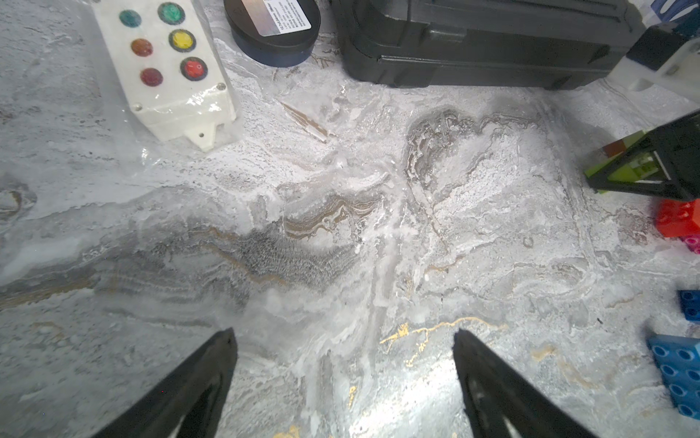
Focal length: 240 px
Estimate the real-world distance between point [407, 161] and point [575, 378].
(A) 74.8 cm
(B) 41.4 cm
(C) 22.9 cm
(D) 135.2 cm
C
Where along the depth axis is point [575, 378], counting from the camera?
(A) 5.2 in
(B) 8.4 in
B
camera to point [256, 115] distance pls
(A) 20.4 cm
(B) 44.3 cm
A
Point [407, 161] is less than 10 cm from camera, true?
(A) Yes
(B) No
B
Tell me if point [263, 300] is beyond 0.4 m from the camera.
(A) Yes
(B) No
B
